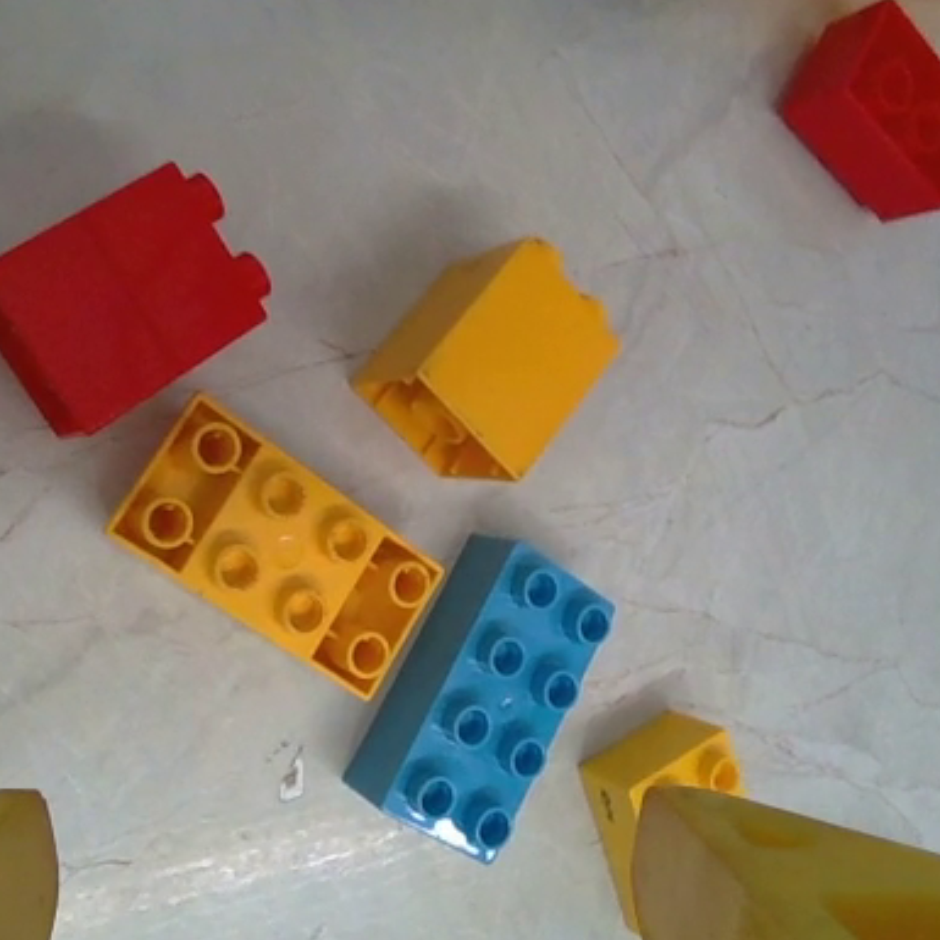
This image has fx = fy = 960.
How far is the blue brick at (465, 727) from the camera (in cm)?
19.7
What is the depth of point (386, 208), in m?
0.21
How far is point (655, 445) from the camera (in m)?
0.24
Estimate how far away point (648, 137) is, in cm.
24.0
